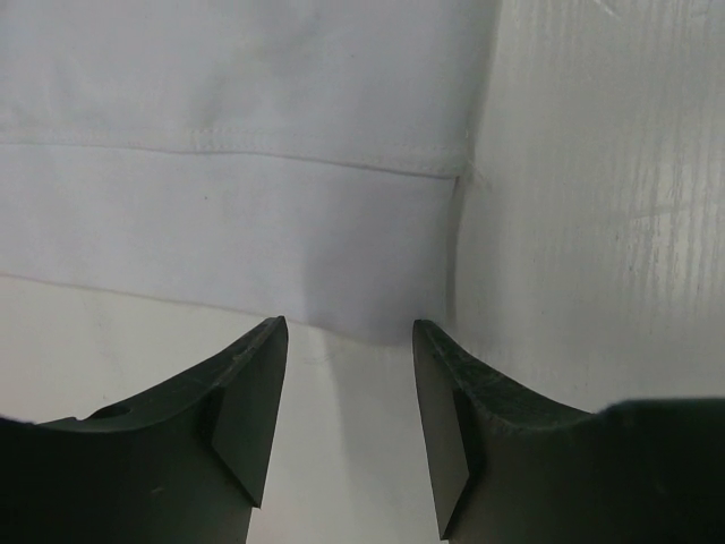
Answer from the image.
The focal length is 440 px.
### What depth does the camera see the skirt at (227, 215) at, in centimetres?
17.5 centimetres.

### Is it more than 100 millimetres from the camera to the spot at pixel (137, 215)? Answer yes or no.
Yes.

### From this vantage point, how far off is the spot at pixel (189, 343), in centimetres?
20.3 centimetres.

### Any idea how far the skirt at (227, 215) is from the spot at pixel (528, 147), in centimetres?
11.3 centimetres.

